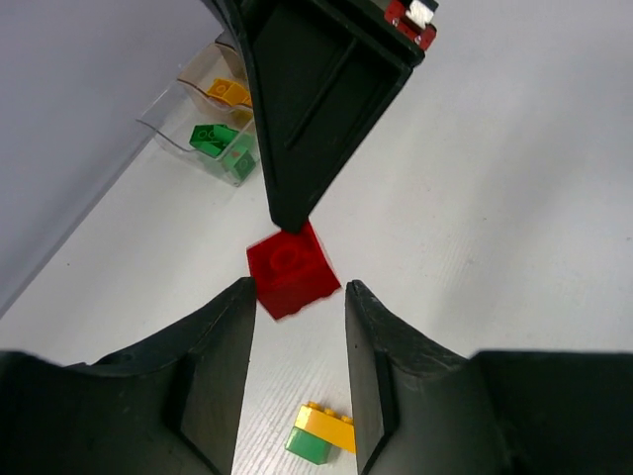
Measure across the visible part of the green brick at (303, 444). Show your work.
Actual size ≈ 3.5 cm
Edges: (289, 437), (327, 456)
Size in pixels = √((327 − 289)² + (456 − 437)²) = 42 px
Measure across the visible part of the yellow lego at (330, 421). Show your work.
Actual size ≈ 2.3 cm
Edges: (323, 439), (335, 412)
Size in pixels = √((335 − 323)² + (439 − 412)²) = 30 px
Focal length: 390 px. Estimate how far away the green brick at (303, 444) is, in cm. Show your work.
Depth = focal length × actual size / size in pixels = 390 × 3.5 / 42 = 32.5 cm
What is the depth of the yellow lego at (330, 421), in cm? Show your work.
Depth = focal length × actual size / size in pixels = 390 × 2.3 / 30 = 29.9 cm
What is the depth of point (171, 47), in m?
0.584
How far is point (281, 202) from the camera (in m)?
0.159
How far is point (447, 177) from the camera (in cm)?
44.1
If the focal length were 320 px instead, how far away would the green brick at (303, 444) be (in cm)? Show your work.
Depth = focal length × actual size / size in pixels = 320 × 3.5 / 42 = 26.7 cm
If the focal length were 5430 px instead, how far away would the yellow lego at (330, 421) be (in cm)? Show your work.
Depth = focal length × actual size / size in pixels = 5430 × 2.3 / 30 = 416.3 cm
